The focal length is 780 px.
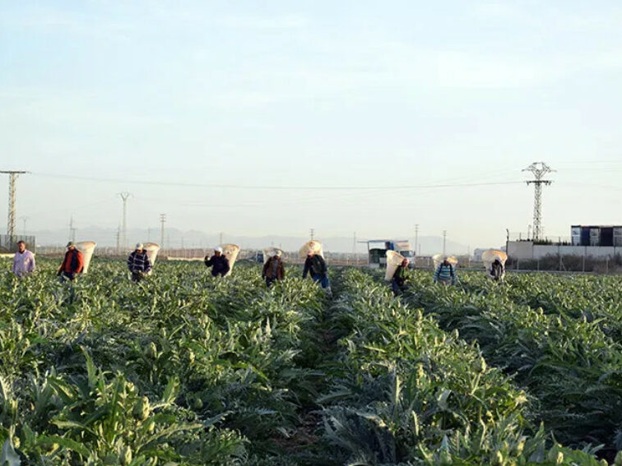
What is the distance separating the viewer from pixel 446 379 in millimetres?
5528

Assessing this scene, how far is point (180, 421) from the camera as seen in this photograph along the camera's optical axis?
15.6 feet

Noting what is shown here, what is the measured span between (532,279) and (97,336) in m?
21.5

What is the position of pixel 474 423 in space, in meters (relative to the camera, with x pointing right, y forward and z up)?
(1.08, 5.17, -1.26)

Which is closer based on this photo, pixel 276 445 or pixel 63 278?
pixel 276 445

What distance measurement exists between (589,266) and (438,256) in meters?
41.9

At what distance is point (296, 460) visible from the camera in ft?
19.4

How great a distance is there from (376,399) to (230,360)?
1.63 meters

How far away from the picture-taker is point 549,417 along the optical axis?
6713 mm

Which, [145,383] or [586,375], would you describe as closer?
[145,383]

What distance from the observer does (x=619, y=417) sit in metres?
6.45

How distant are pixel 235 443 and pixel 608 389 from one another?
3483 mm

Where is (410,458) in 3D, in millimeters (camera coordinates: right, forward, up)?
(599, 4693, -1352)

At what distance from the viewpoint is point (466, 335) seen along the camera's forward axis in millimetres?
11762

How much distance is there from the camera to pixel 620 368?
21.5 ft

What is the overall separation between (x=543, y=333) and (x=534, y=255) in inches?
2304

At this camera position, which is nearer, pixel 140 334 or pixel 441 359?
pixel 441 359

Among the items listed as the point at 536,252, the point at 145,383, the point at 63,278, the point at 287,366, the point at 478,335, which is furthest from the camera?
the point at 536,252

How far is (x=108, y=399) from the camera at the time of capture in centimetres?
438

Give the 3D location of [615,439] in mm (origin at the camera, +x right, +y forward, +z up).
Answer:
(2378, 6137, -1616)

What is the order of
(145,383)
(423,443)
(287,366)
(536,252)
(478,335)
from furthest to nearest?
1. (536,252)
2. (478,335)
3. (287,366)
4. (145,383)
5. (423,443)

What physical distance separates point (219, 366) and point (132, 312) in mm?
3789

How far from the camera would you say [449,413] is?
16.9 ft
